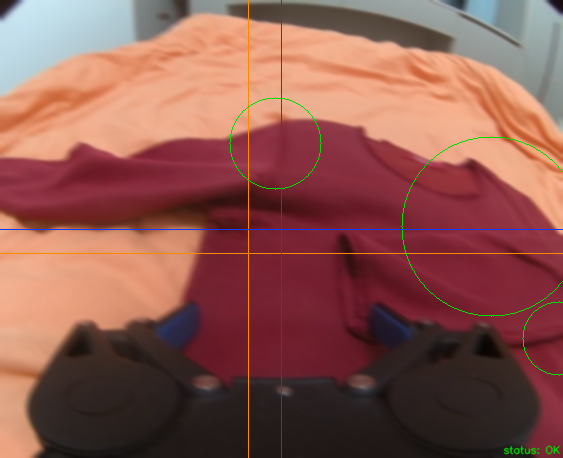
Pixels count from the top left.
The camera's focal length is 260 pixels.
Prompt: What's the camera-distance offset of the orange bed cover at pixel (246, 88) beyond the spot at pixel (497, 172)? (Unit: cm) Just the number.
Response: 14.1

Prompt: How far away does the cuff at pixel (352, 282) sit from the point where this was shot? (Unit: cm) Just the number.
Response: 17.2

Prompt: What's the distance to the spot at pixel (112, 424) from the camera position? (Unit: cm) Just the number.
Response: 3.7

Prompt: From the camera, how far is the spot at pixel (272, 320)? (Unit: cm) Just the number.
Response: 14.9

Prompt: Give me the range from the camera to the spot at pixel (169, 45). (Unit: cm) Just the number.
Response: 60.1

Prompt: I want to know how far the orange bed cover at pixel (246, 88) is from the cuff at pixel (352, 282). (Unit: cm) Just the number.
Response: 45.0

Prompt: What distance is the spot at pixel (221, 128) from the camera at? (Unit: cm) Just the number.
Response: 31.5

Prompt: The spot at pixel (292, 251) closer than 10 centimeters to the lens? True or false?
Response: False.

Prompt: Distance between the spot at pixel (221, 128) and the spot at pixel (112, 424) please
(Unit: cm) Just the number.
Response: 33.9

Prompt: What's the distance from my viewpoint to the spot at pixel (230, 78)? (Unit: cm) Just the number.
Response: 50.5

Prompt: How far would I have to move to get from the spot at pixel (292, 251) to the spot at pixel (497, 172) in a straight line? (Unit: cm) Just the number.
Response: 37.5

